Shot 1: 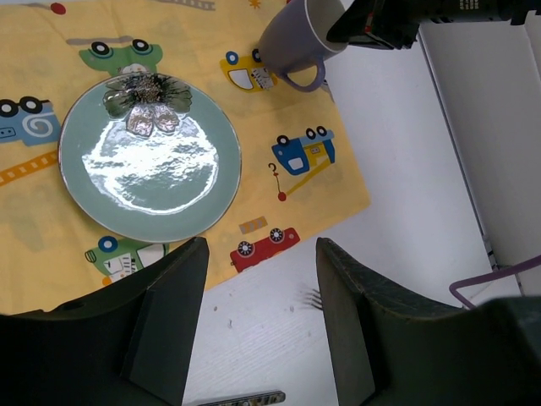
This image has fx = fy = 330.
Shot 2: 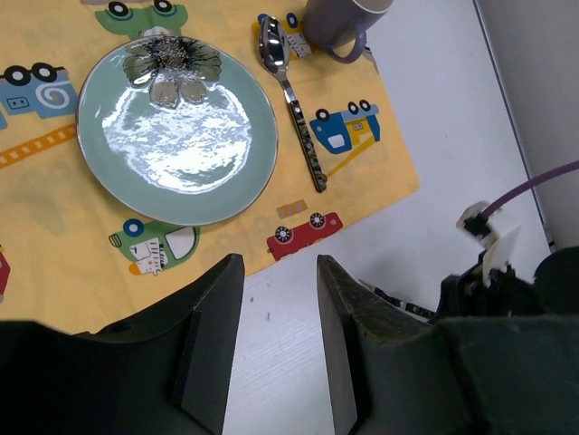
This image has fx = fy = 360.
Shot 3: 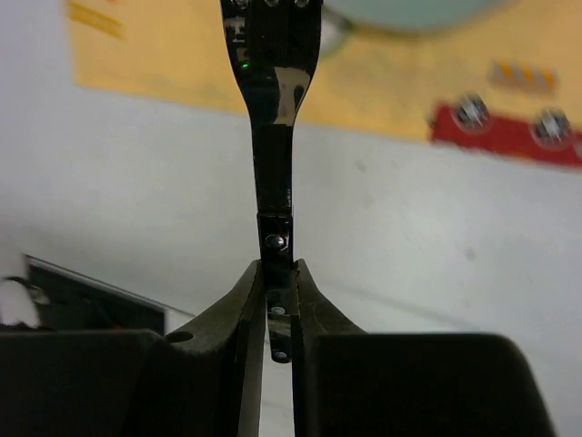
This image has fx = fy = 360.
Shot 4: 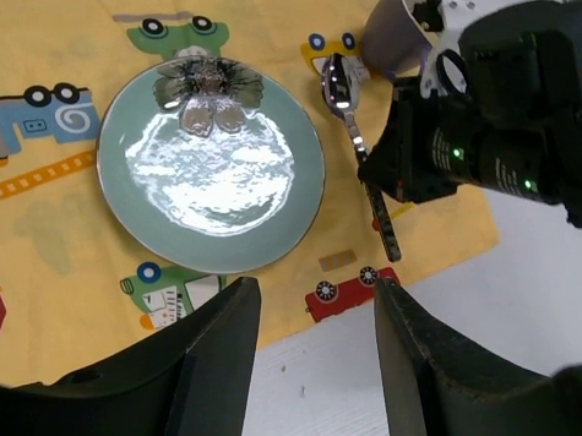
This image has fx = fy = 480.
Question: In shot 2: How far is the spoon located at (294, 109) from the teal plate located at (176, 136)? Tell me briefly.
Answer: approx 14.7 centimetres

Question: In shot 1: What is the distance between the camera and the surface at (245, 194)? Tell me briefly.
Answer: Depth: 44.0 centimetres.

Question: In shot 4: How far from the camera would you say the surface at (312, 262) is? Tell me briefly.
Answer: Looks like 46.1 centimetres.

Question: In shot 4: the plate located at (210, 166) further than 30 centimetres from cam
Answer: yes

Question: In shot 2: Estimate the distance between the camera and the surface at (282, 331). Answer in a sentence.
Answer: Its depth is about 40.6 centimetres.

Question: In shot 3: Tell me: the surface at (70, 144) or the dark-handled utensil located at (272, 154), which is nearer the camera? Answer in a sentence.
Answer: It looks like the dark-handled utensil located at (272, 154) is nearer.

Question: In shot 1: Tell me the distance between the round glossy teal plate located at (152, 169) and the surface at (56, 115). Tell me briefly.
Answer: Straight line: 11.1 centimetres.

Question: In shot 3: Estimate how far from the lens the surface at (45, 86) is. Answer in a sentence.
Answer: I'd say 33.0 centimetres.

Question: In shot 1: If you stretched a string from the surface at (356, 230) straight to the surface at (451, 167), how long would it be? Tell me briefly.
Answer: roughly 29.8 centimetres

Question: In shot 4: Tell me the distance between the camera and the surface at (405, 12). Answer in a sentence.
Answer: It's roughly 43.8 centimetres from the lens.

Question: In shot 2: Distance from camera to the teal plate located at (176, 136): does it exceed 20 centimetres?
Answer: yes

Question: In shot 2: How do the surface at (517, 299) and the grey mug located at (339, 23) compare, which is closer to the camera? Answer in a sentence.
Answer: The surface at (517, 299) sits closer.

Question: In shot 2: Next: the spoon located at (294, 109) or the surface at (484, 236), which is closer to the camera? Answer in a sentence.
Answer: Pretty sure it's the surface at (484, 236).

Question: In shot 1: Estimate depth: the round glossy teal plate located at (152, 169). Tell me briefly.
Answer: Somewhere near 38.1 centimetres.

